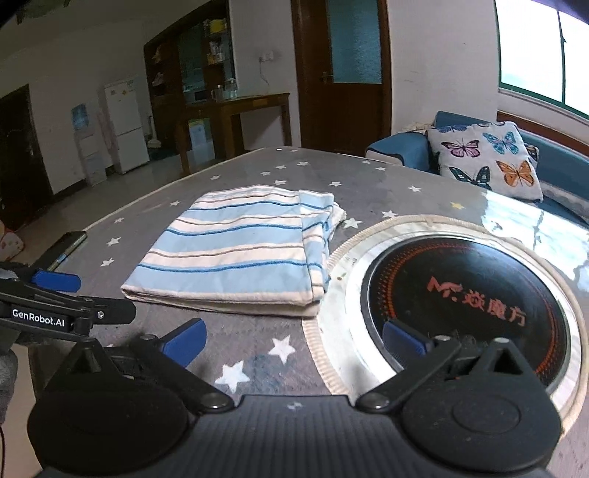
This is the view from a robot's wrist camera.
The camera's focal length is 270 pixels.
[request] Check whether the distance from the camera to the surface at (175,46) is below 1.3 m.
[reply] No
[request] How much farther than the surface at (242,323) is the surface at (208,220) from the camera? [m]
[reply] Depth difference is 0.110 m.
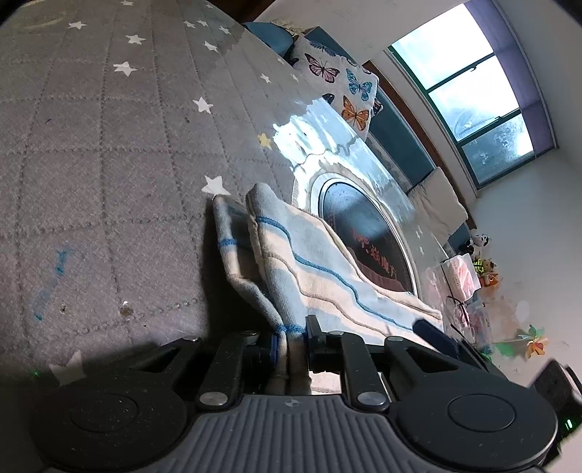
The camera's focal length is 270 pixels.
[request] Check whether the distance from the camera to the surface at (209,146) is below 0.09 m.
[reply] No
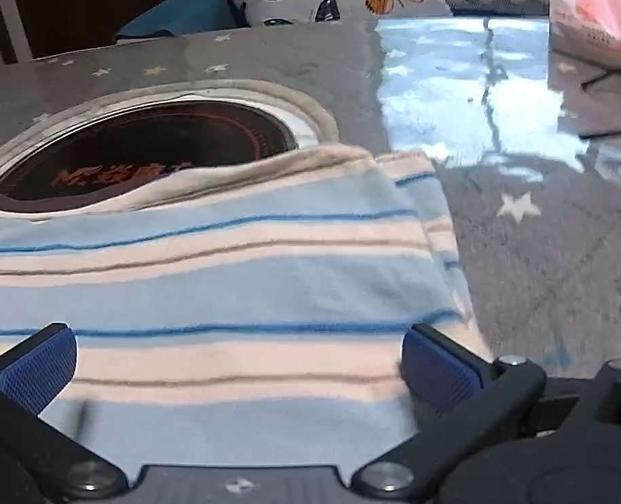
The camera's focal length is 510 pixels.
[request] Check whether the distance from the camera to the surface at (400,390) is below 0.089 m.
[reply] No
